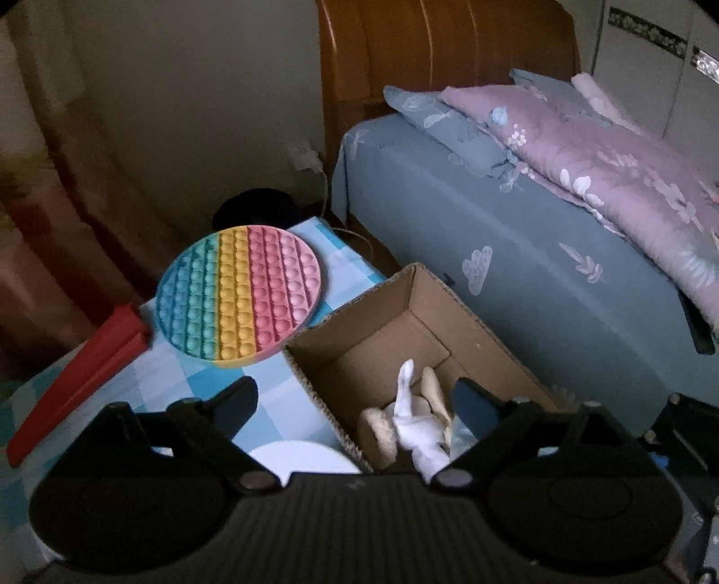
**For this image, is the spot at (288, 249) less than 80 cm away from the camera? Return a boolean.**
true

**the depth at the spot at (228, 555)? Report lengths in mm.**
36 mm

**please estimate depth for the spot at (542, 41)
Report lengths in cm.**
104.8 cm

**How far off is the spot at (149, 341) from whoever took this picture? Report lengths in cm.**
31.1 cm

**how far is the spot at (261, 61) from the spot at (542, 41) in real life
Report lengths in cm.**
132.7 cm

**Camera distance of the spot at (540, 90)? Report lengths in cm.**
79.5 cm

